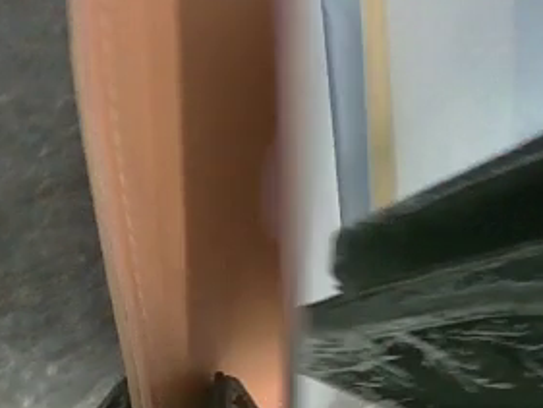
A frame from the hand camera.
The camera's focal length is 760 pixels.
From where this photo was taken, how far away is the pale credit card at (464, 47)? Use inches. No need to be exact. around 7in
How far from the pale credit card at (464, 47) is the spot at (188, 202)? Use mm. around 78mm
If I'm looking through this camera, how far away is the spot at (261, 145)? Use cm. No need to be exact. around 15cm
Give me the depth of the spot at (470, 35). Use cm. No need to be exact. around 17cm
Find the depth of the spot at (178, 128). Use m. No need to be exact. around 0.13m
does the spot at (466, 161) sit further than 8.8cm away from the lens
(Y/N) Y
